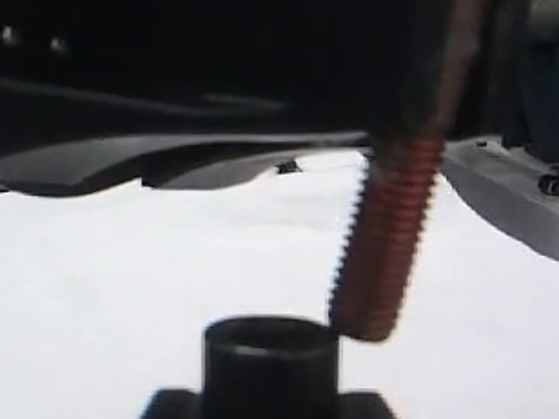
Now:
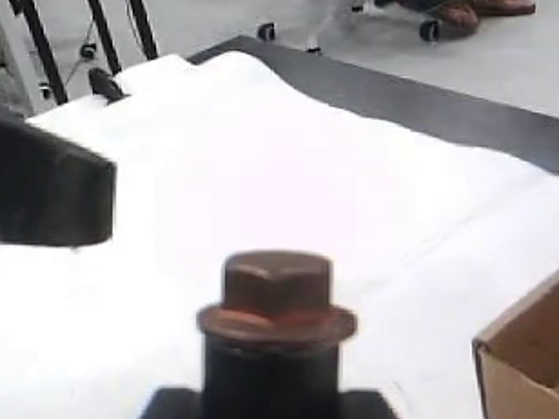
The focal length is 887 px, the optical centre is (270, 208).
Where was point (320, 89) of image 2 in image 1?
[489, 212]
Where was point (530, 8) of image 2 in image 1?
out of view
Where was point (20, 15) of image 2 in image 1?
hidden
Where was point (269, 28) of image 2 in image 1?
hidden
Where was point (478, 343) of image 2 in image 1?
out of view
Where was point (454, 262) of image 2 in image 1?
out of view
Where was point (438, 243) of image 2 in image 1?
out of view
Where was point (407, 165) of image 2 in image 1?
out of view
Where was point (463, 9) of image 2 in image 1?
out of view
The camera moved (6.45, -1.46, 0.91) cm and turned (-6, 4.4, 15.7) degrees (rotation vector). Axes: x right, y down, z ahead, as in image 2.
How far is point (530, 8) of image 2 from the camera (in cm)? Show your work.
Match in image 1: out of view, so can't triangulate
Depth by eye ≈ 283.0 cm
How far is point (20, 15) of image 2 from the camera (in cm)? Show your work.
Match in image 1: hidden, so can't triangulate
Depth by eye ≈ 199.7 cm
